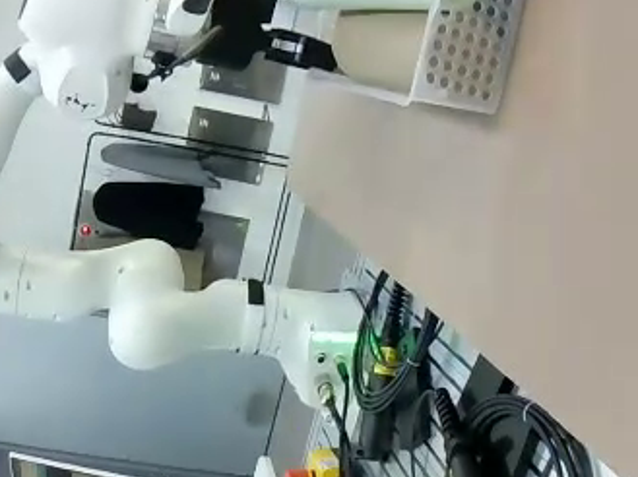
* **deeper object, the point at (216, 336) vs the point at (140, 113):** the point at (140, 113)
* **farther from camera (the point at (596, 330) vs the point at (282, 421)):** the point at (282, 421)
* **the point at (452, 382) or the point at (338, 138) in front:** the point at (452, 382)
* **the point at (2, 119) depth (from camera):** 77.9 cm
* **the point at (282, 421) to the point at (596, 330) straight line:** 386.6 cm
